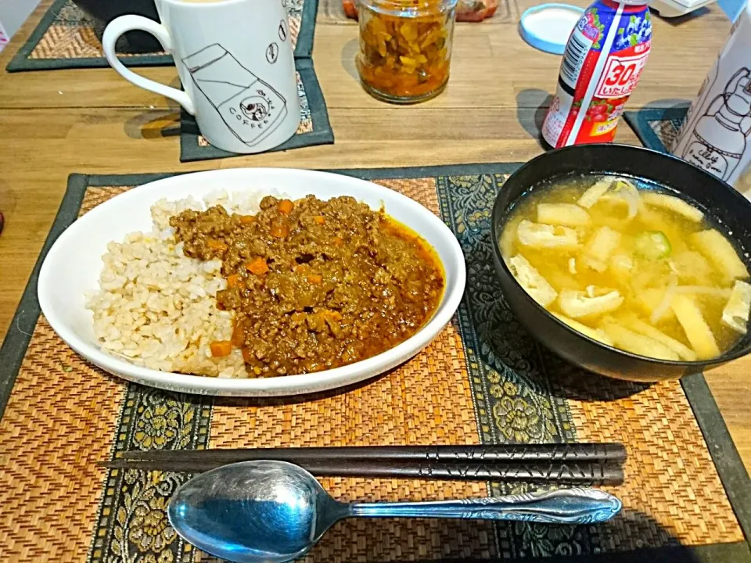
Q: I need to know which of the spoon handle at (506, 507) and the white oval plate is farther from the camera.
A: The white oval plate
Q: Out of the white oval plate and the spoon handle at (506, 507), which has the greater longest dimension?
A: The white oval plate
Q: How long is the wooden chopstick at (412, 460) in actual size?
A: 0.228 m
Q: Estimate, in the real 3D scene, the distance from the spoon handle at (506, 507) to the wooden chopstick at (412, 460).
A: 0.045 m
